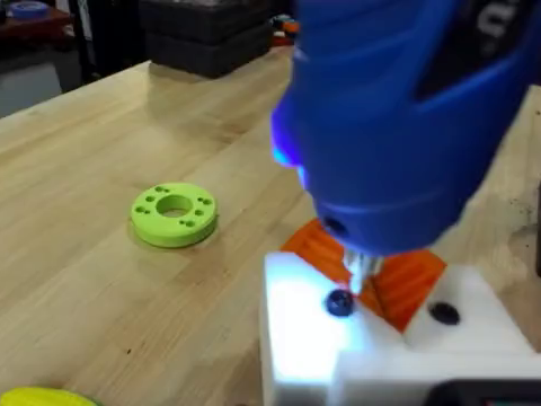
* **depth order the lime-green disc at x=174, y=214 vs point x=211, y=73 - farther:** Point x=211, y=73
